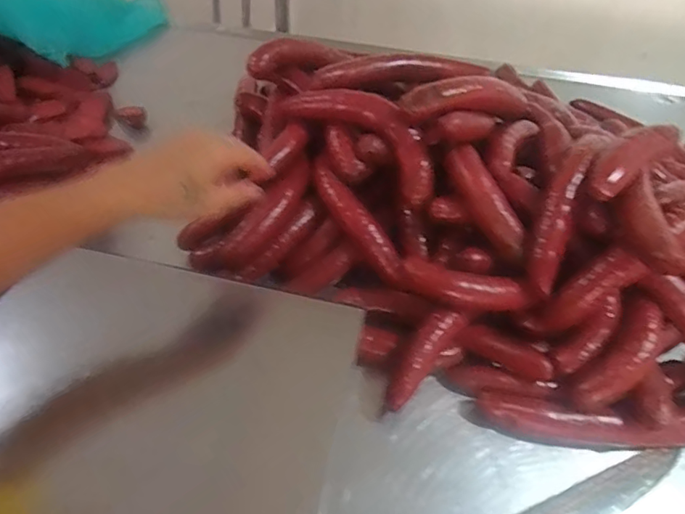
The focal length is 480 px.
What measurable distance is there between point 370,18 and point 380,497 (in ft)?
7.146

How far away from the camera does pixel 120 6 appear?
1030 mm

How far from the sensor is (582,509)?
465 mm

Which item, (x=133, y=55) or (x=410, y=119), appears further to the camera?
(x=133, y=55)

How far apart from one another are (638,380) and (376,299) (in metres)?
0.282

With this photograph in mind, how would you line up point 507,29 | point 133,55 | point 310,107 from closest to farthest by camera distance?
point 310,107 → point 133,55 → point 507,29

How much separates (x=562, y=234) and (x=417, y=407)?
24.4 centimetres

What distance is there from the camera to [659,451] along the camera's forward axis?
0.527 meters

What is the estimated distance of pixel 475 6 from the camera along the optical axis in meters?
2.149

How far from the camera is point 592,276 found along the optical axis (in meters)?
0.516

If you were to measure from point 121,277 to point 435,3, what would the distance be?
211.6 cm

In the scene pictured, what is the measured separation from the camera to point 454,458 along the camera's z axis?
1.672 ft

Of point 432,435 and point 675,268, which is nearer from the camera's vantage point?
point 675,268

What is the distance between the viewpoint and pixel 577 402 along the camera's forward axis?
511 mm

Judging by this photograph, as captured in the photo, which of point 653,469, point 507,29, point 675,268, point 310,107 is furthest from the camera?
point 507,29

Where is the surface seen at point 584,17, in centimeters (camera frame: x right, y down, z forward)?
(101.9, -101.5, 210.4)

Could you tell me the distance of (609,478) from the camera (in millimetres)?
495

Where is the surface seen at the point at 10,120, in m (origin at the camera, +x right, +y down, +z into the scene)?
(-0.504, -0.207, 0.702)

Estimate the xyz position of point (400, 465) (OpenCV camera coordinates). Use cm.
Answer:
(5.9, 21.4, 49.8)

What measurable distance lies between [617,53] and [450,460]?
2.277 metres

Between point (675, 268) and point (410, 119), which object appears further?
point (410, 119)

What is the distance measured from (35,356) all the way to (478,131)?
1.798 ft

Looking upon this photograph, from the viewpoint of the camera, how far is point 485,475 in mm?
501
